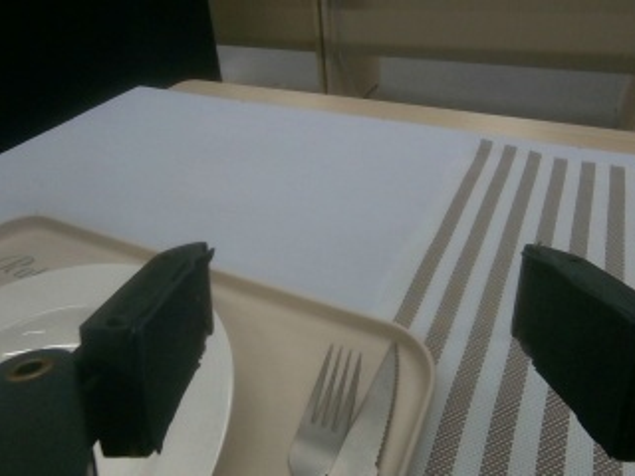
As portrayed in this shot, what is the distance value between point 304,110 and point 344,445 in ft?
1.350

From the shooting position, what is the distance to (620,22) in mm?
1065

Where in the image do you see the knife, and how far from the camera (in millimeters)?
(370, 411), 218 millimeters

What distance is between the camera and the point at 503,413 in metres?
0.214

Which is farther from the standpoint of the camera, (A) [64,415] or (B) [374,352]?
(B) [374,352]

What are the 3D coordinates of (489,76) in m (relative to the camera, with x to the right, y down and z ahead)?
(0.781, -0.734, 1.940)

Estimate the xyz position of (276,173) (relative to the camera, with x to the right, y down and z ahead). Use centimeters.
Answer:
(-3.9, -6.2, 41.7)

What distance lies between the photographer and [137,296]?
6.9cm

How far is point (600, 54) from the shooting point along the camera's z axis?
112.5 cm

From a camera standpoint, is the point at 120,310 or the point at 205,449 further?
the point at 205,449

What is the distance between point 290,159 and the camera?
0.435 m

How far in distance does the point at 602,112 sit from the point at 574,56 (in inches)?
22.92

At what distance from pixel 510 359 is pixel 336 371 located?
97mm

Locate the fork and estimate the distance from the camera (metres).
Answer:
(330,417), 0.219 metres

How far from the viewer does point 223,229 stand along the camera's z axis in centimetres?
35.7

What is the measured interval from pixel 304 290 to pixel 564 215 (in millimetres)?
209

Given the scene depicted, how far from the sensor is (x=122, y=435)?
0.207 ft

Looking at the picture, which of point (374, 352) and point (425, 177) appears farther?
point (425, 177)

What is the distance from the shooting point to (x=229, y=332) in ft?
0.878
